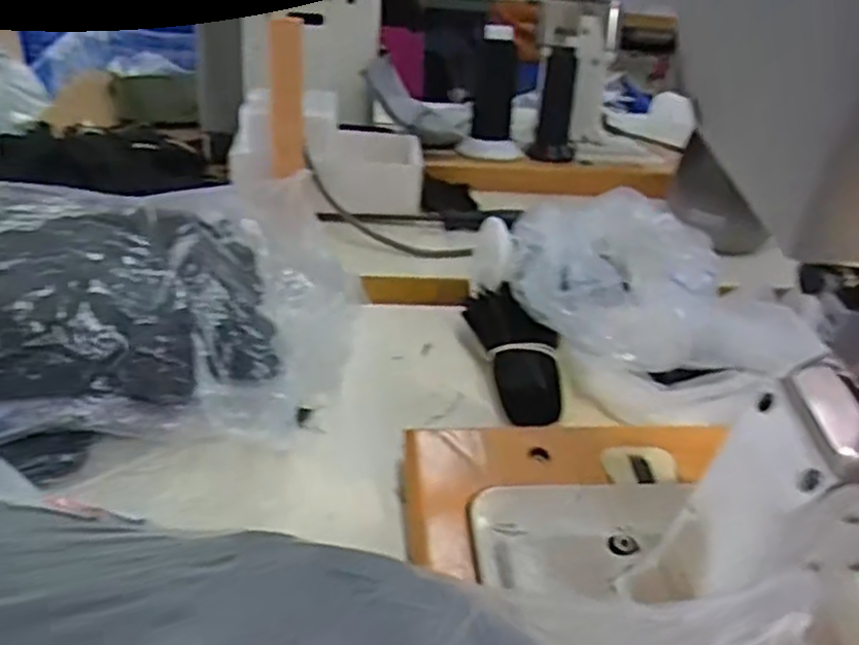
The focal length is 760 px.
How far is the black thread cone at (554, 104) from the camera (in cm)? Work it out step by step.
Opposite edges: (573, 47), (548, 161)
True size: about 13.1 cm
Size in pixels = sqrt((573 - 548)^2 + (161 - 47)^2) = 117 px
Depth = focal length * true size / size in pixels = 760 * 13.1 / 117 = 85.1 cm
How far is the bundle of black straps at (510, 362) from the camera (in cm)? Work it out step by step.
Opposite edges: (495, 290), (552, 424)
True size: about 10.7 cm
Size in pixels = sqrt((552 - 495)^2 + (424 - 290)^2) = 146 px
Depth = focal length * true size / size in pixels = 760 * 10.7 / 146 = 55.7 cm
